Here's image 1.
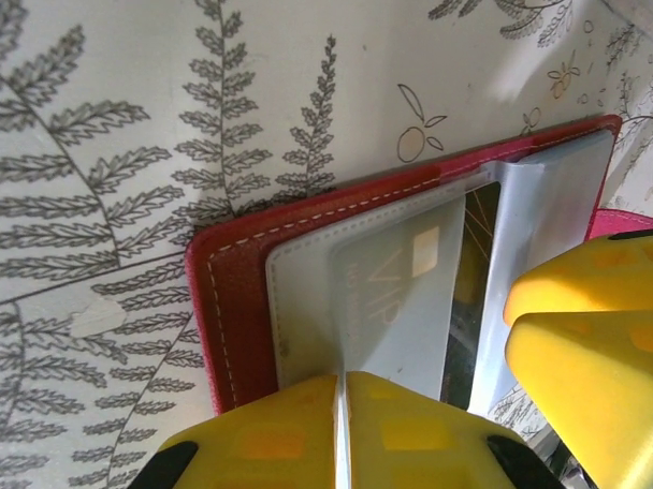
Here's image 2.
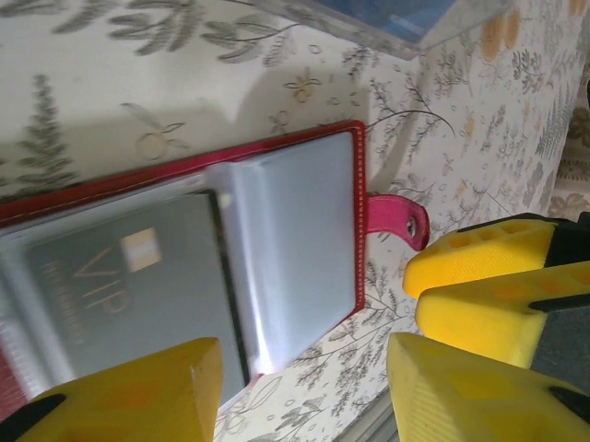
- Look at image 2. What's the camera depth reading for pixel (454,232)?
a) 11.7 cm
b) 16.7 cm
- b) 16.7 cm
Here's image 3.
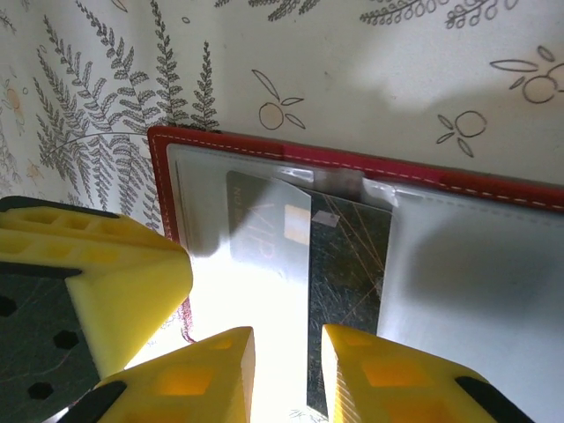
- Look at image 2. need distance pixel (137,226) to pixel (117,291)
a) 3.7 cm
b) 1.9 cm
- b) 1.9 cm
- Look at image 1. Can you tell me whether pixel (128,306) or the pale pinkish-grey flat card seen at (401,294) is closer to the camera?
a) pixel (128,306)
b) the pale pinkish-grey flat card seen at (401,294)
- a) pixel (128,306)
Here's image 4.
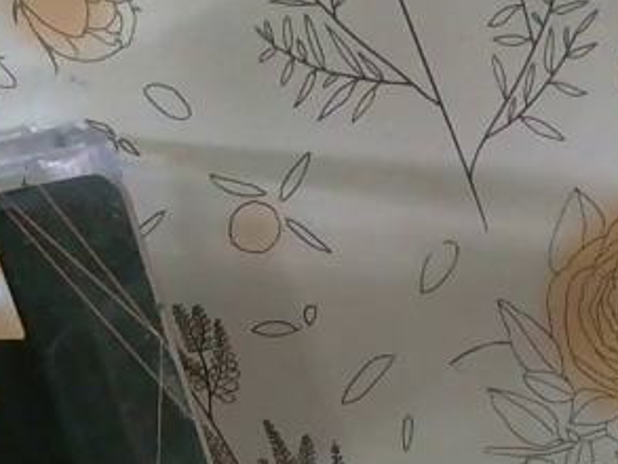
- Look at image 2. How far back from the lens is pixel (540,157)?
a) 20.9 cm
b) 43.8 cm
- b) 43.8 cm
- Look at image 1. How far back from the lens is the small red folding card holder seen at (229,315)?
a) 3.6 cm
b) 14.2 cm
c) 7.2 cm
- c) 7.2 cm
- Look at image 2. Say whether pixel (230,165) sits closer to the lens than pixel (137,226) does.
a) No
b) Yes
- a) No
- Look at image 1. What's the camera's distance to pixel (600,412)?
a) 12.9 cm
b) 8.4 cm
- b) 8.4 cm
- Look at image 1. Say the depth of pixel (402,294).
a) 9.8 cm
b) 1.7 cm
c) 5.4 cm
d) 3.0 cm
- a) 9.8 cm
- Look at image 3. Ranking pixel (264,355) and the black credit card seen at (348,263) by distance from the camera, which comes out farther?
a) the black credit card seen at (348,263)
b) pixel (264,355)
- b) pixel (264,355)
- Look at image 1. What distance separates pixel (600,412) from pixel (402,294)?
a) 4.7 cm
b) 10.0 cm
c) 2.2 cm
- a) 4.7 cm
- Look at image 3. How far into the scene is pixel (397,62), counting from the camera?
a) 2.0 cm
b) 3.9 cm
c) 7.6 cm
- c) 7.6 cm
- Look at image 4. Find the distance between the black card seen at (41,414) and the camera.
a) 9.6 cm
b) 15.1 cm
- a) 9.6 cm
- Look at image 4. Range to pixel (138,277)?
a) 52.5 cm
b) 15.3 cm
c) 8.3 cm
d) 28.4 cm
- c) 8.3 cm
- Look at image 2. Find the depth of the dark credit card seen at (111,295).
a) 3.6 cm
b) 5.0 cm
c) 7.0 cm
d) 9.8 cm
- d) 9.8 cm
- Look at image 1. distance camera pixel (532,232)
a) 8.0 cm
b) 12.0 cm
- b) 12.0 cm
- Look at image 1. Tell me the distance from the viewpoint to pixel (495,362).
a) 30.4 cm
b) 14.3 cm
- b) 14.3 cm
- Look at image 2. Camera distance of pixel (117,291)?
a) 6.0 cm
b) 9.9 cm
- b) 9.9 cm
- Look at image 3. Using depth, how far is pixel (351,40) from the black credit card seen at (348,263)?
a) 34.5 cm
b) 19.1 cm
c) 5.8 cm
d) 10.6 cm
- c) 5.8 cm
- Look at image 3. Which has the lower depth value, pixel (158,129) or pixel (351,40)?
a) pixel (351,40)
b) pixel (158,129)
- a) pixel (351,40)
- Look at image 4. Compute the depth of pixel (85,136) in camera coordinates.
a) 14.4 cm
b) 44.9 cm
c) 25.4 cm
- a) 14.4 cm
